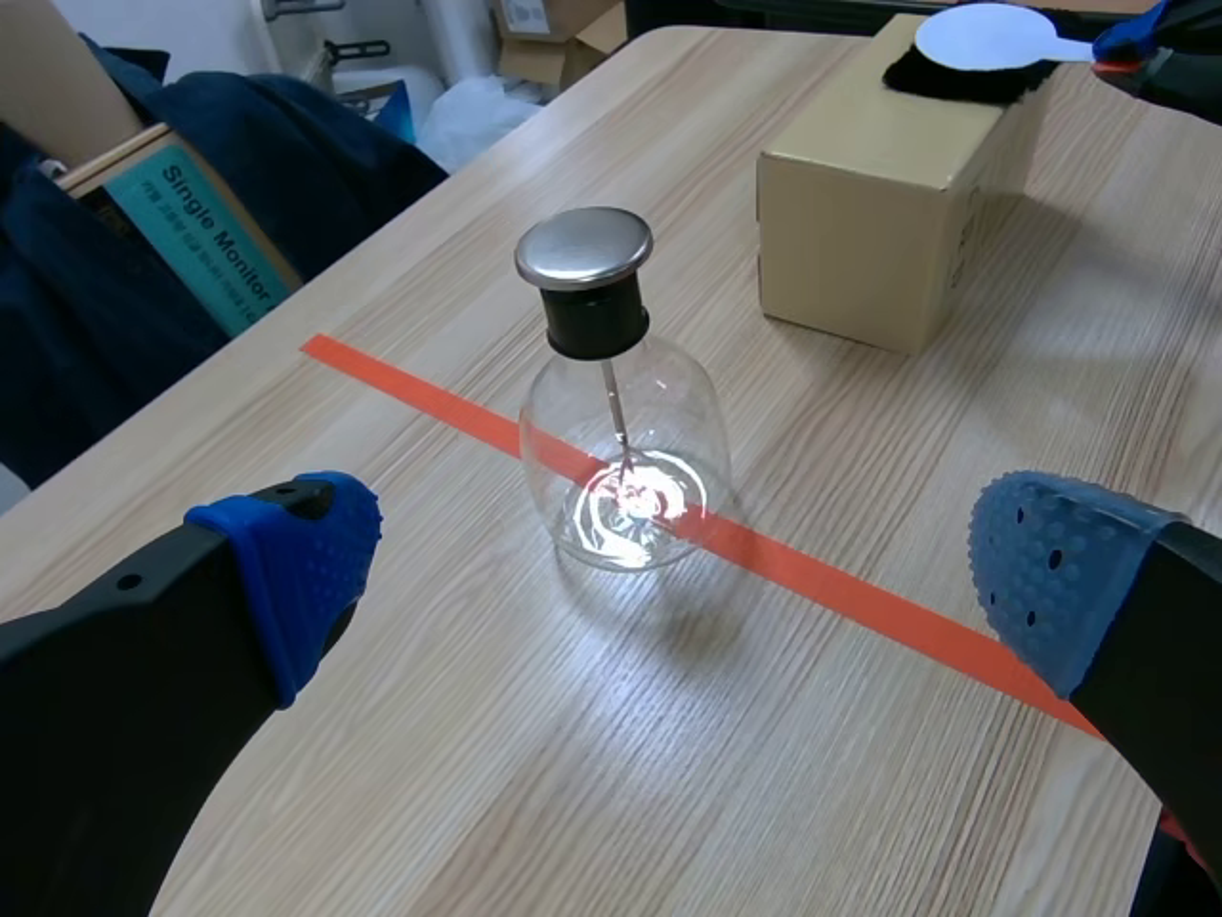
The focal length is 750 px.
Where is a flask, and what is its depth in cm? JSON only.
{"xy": [625, 449], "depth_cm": 31.1}
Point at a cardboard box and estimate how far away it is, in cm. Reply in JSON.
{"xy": [888, 190], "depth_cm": 35.1}
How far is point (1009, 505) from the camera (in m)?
0.100
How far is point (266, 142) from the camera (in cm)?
58.3
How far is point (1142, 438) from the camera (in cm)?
35.0
